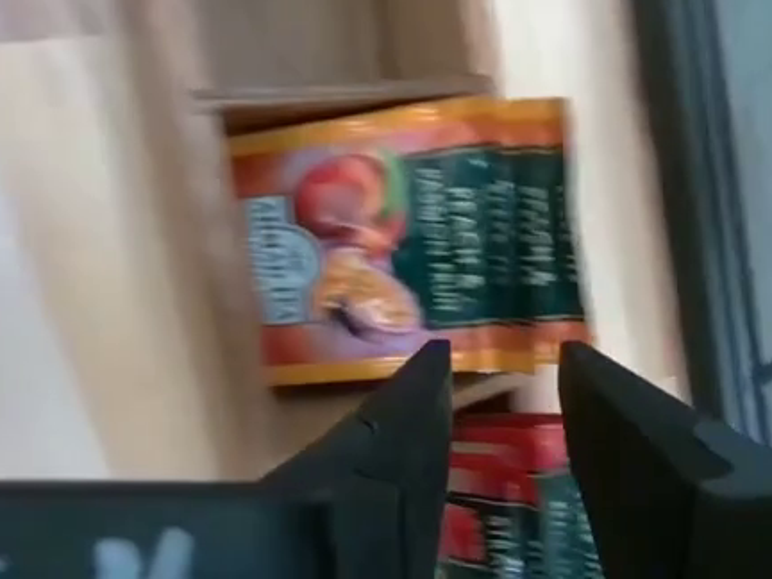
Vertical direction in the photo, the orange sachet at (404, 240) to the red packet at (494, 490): down.
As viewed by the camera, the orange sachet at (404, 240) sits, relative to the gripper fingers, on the left.
